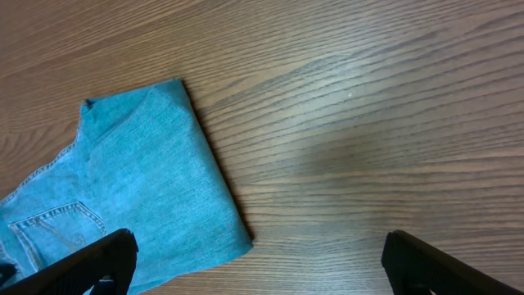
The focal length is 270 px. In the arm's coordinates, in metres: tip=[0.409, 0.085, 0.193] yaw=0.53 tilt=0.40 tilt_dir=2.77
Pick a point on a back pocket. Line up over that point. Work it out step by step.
Back pocket: at (57, 232)
Spot straight below the gripper: (308, 158)
Offset right in the picture: about -0.362 m
Offset up in the picture: about -0.127 m
Picture right, in the arm's axes = (cos(yaw), sin(yaw)) = (cos(0.53), sin(0.53)) = (0.863, 0.506)
Picture up, in the arm's axes = (-sin(yaw), cos(yaw)) = (-0.506, 0.863)
Move = offset right * picture right + offset up * picture up = -0.362 * (0.863, 0.506) + (-0.127) * (-0.506, 0.863) = (-0.248, -0.293) m
New position = tip + move = (0.409, 0.085) + (-0.248, -0.293) = (0.161, -0.208) m
Length of the move = sqrt((-0.248)^2 + (-0.293)^2) = 0.384 m
Lined up before moving (within 0.02 m)? 0.384 >= 0.02, so no
